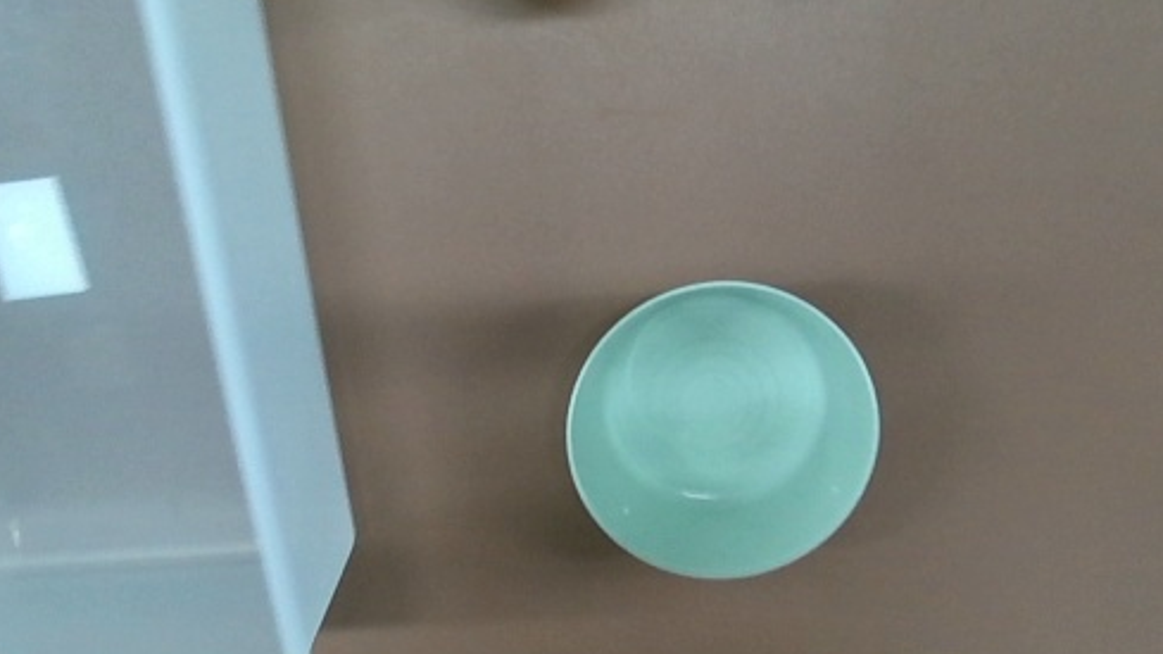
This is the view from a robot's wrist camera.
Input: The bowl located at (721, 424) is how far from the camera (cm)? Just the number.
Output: 40.6
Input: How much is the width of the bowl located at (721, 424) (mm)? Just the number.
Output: 127
